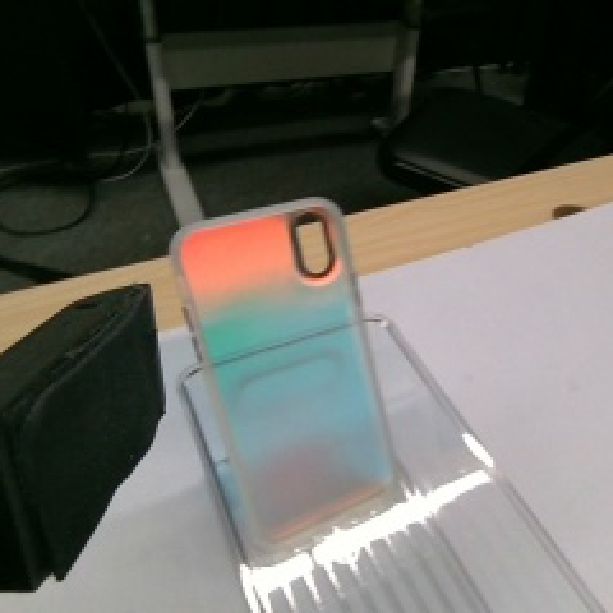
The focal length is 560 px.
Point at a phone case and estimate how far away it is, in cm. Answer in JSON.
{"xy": [274, 307], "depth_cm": 24.0}
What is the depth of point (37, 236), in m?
1.36
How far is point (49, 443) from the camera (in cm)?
6.3
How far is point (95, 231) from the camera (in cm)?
139.8
